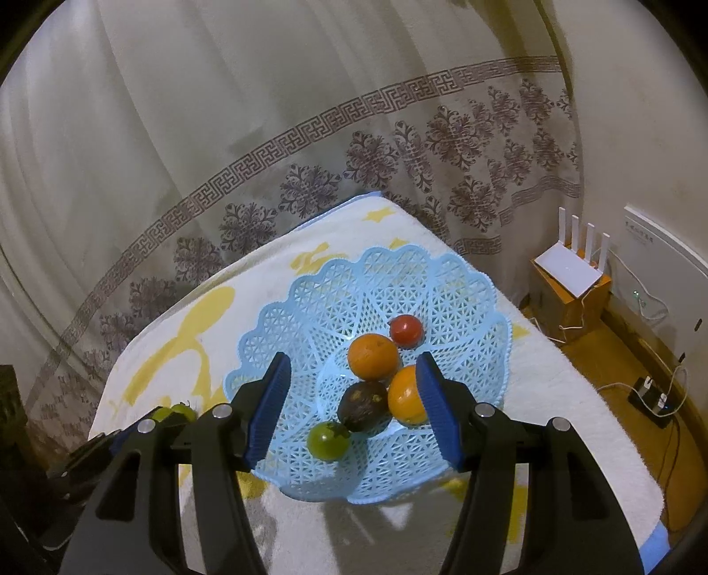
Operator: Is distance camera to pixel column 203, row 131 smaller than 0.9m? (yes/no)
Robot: yes
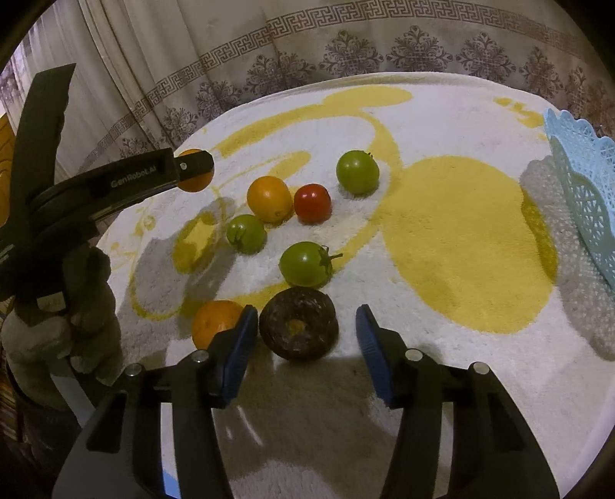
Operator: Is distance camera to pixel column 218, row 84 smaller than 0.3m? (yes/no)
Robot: no
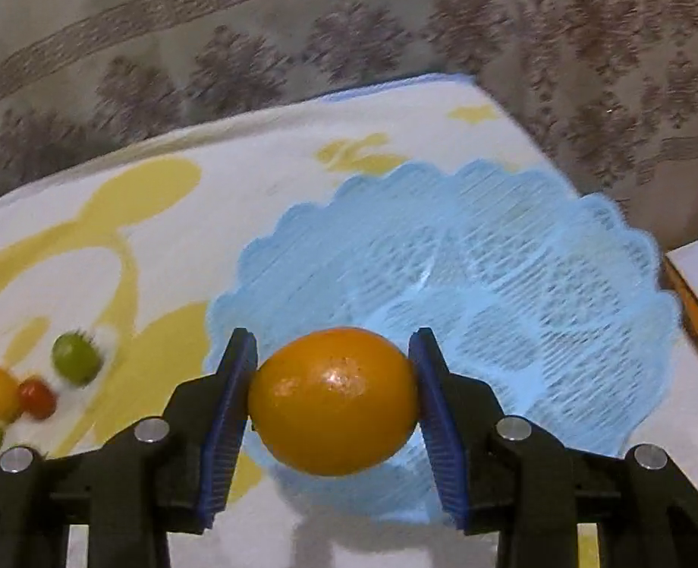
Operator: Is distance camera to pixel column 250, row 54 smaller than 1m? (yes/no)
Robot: yes
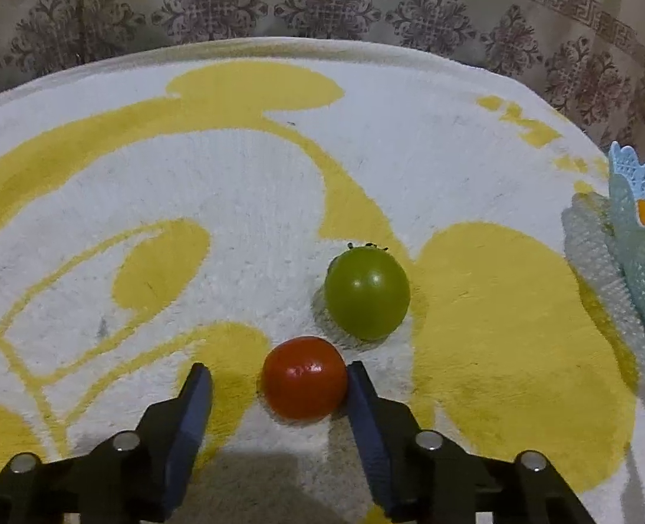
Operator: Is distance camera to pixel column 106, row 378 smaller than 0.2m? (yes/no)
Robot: yes
